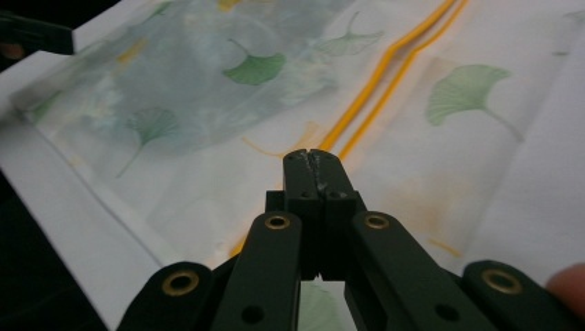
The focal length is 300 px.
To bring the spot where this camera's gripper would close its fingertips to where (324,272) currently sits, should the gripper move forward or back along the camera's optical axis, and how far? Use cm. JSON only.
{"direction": "back", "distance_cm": 3.3}

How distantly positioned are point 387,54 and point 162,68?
197mm

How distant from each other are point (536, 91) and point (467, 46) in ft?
0.19

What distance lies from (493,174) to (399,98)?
73 millimetres

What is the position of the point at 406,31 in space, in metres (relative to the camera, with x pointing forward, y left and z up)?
(0.236, -0.091, 0.107)

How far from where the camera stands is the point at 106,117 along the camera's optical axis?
26.6cm

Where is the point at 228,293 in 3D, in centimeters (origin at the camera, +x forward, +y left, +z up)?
(5.0, 1.1, -2.1)

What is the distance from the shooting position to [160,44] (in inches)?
11.77

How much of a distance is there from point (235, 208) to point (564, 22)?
25.4cm

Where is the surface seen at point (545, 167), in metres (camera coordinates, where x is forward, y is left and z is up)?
(0.148, -0.127, -0.001)

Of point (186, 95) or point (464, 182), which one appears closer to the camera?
point (464, 182)

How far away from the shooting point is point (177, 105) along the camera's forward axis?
0.817 ft

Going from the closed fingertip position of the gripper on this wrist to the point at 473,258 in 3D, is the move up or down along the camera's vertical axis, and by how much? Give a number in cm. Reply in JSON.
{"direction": "down", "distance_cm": 3.3}

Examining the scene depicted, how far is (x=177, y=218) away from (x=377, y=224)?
0.15m

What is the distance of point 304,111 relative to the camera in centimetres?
21.3

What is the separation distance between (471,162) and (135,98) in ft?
0.87

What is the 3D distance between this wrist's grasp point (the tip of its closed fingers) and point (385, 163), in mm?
77

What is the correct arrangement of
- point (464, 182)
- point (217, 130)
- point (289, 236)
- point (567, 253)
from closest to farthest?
point (289, 236) < point (567, 253) < point (464, 182) < point (217, 130)

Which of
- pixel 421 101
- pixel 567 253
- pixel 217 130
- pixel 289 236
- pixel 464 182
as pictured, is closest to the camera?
pixel 289 236

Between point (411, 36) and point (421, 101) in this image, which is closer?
point (421, 101)

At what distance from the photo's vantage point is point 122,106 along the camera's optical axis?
26.6 cm

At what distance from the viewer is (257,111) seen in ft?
0.74

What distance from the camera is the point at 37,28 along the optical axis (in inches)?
10.58

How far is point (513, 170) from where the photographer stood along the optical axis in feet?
0.50

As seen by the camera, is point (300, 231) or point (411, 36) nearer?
point (300, 231)

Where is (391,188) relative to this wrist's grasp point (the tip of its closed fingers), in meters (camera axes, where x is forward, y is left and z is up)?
(0.051, -0.046, -0.004)

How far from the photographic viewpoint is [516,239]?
13.3 centimetres
